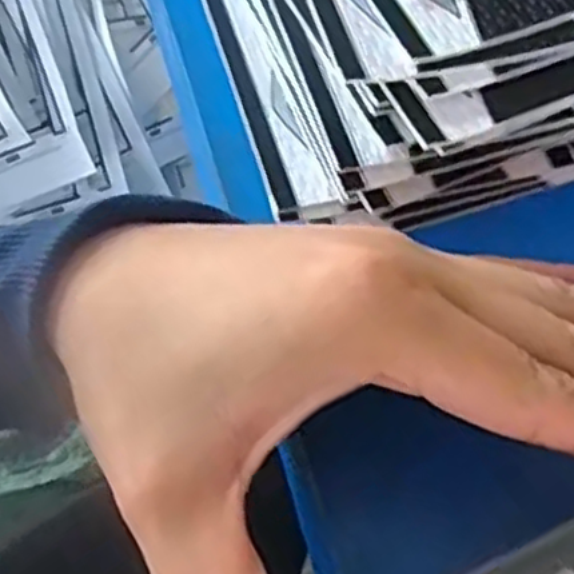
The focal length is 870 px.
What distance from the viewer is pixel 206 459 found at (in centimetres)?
19.2

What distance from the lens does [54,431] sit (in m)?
0.641

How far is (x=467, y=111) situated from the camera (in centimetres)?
23.9

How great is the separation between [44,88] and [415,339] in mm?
517

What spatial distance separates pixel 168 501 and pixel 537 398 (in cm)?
8.0

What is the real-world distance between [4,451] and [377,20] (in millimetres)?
503

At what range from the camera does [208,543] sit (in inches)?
7.31

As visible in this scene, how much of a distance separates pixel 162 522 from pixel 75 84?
0.513 meters

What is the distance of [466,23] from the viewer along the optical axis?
245mm

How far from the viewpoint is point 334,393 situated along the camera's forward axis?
0.194 metres

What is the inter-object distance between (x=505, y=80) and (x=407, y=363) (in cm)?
9.5

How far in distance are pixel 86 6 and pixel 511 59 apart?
514mm

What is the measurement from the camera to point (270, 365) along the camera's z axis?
193mm

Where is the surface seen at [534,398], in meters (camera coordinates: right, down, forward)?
(0.051, 0.022, 0.193)

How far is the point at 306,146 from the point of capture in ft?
0.903

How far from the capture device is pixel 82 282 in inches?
8.61

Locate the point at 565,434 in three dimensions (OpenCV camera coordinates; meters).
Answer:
(0.057, 0.030, 0.195)

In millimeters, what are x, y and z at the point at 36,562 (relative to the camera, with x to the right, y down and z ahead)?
(-148, 160, 532)
